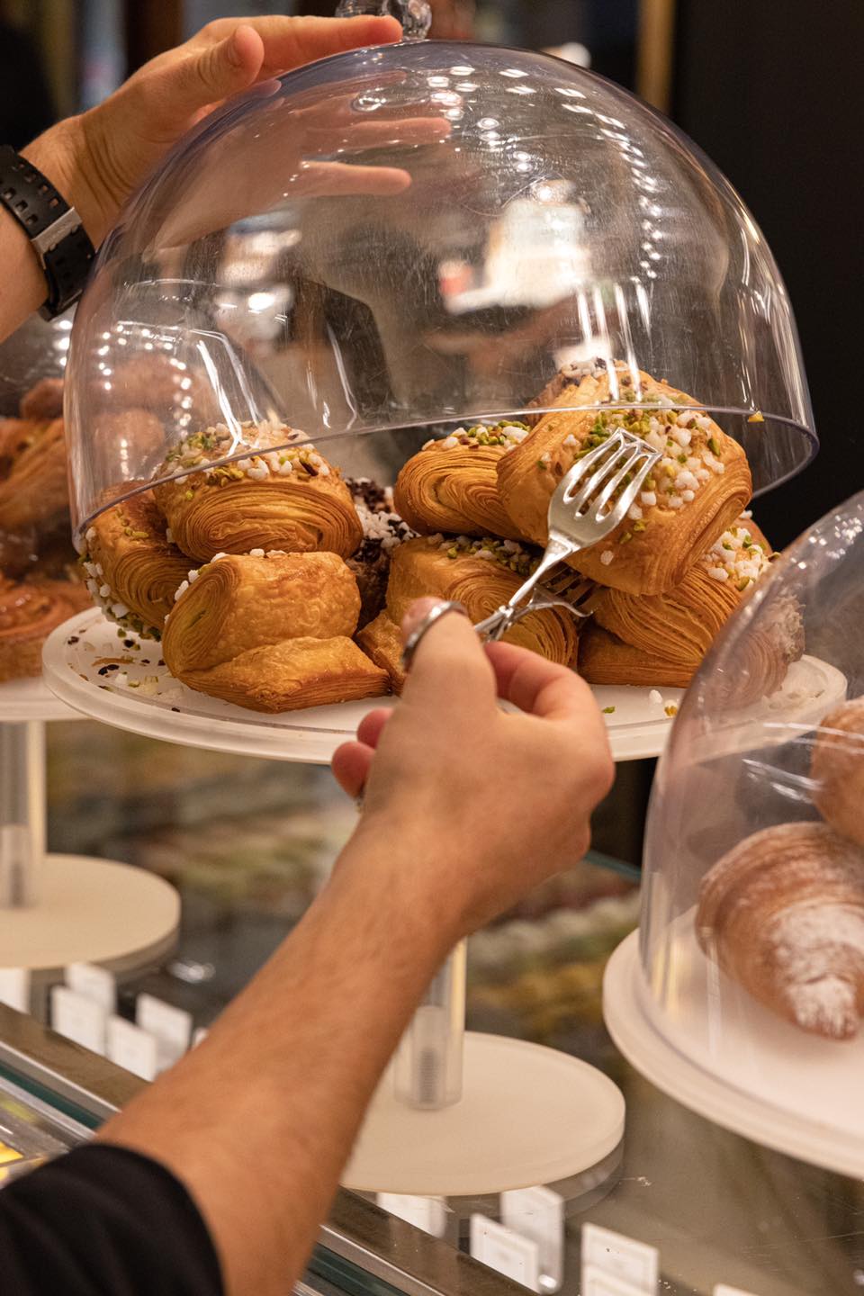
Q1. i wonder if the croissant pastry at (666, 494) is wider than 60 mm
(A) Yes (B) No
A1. (A)

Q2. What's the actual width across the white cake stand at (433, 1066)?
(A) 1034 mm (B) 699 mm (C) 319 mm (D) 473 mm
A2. (C)

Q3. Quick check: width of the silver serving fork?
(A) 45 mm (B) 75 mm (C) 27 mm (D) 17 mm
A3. (C)

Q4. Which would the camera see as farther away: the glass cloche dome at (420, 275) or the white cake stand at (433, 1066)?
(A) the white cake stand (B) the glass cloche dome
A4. (A)

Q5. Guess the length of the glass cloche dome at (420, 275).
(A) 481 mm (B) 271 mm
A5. (B)

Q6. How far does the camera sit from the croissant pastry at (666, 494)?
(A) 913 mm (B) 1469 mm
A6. (A)

